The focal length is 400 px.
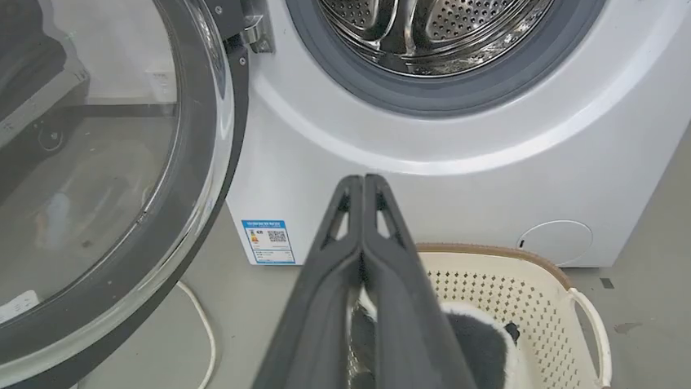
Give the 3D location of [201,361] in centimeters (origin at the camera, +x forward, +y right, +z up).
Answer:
(62.2, -21.1, -24.6)

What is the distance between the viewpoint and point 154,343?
65.5 centimetres

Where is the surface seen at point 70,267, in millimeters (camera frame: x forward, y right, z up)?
(308, -201, -53)

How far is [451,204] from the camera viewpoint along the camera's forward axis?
1.836 ft

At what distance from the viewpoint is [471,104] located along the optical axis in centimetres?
47.2

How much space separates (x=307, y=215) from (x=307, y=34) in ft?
0.885

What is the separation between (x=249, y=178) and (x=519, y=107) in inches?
14.46

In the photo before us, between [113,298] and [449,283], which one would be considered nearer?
[113,298]

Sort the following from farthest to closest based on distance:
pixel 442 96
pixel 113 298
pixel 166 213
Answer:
pixel 442 96 > pixel 166 213 > pixel 113 298

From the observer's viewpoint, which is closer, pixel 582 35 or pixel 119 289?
pixel 119 289

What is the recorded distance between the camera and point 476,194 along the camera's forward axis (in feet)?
1.779

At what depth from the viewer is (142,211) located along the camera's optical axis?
0.355m

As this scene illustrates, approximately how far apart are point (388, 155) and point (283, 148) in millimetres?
138

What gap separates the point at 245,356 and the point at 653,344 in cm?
60.3

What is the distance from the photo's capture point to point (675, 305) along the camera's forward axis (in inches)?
23.63

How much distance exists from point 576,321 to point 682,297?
31.7 cm

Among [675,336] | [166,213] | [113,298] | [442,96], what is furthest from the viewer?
[675,336]

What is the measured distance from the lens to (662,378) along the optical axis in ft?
1.733

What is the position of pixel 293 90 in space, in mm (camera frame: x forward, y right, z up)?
(486, -64, 127)

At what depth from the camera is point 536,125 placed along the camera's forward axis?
47.7cm

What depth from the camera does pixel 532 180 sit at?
51.6 centimetres

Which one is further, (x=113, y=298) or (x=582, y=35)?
(x=582, y=35)

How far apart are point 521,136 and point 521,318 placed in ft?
0.846
